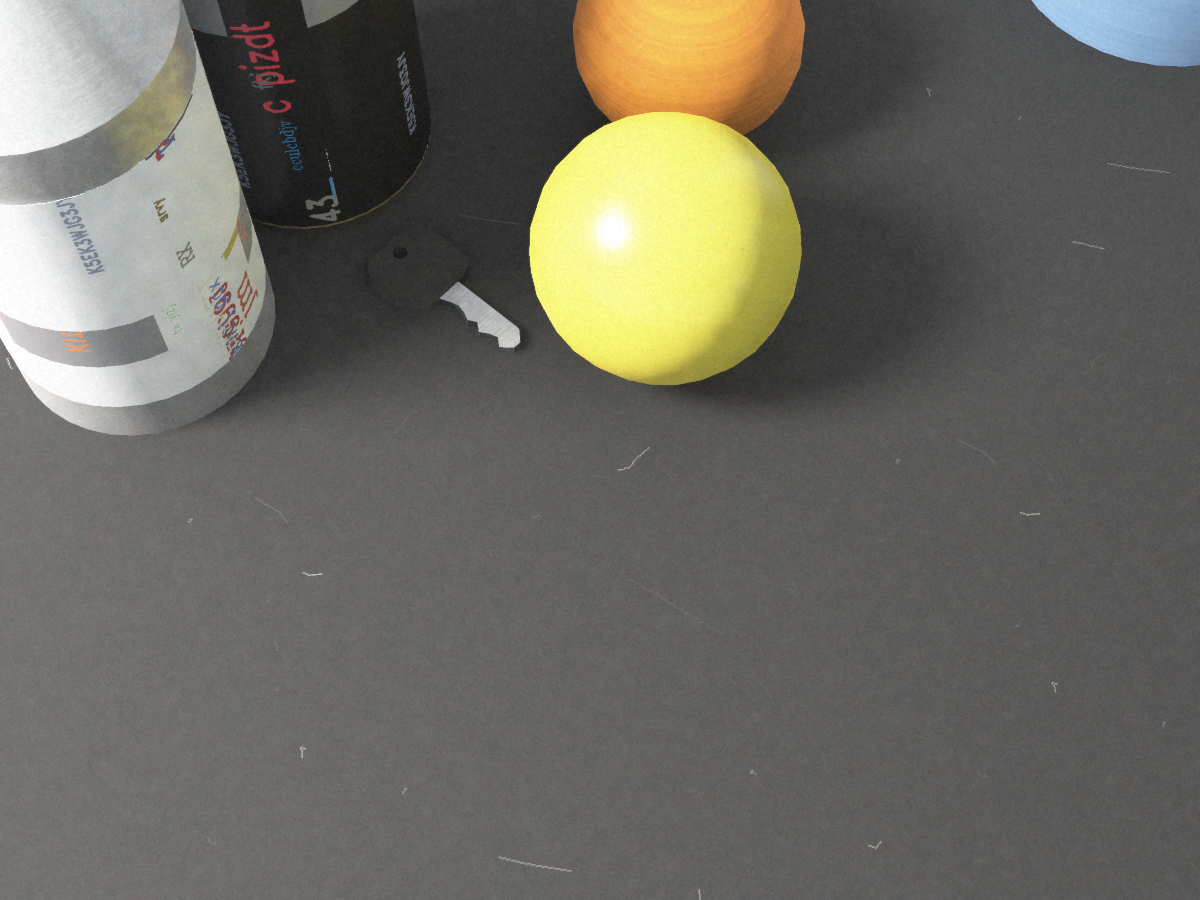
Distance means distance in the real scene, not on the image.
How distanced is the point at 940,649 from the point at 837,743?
35mm

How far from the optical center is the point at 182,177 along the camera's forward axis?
409mm

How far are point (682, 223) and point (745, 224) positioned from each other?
1.6cm

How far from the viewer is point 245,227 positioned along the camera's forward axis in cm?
45.5

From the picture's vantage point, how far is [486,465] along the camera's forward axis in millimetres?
471

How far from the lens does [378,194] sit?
49.9cm

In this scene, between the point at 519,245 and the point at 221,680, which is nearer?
the point at 221,680

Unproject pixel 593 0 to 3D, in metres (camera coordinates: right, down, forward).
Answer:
(-0.002, -0.116, 0.482)

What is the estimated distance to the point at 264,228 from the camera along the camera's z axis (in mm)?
506

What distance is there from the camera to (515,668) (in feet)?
1.462

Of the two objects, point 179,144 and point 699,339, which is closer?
point 179,144

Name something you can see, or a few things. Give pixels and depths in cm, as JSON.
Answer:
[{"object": "ball", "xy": [665, 248], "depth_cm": 42.7}]

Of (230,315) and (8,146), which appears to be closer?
(8,146)

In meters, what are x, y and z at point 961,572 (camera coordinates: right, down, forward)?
(0.088, 0.030, 0.455)

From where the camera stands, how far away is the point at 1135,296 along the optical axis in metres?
0.491

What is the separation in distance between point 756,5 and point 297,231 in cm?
13.6

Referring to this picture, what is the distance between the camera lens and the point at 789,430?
47.4 centimetres

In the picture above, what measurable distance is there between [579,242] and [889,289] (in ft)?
0.330
